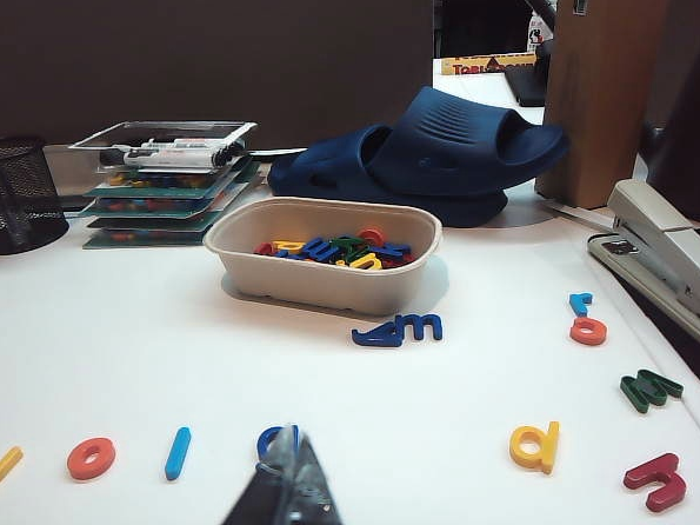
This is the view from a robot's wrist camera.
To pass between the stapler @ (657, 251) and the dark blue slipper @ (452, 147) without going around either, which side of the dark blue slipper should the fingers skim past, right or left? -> right
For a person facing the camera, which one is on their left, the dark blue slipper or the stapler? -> the stapler
